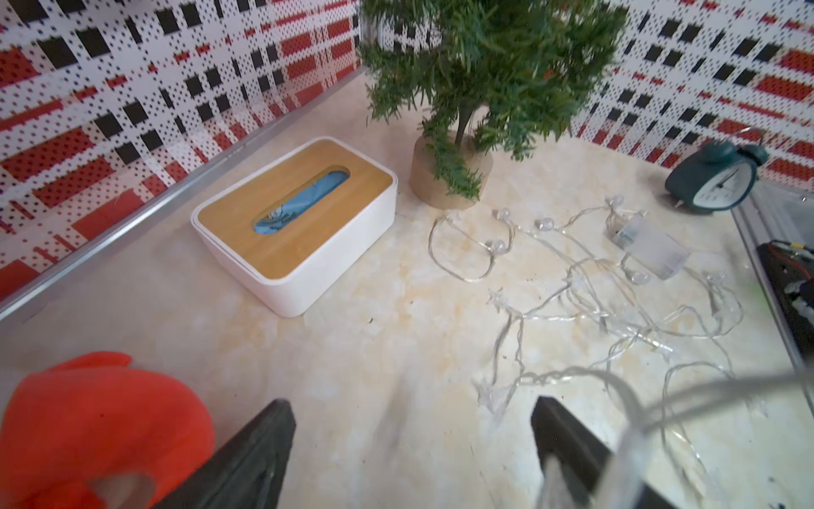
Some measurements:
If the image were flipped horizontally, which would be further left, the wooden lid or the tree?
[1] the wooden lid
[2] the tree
2

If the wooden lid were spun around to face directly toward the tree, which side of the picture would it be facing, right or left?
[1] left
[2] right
2

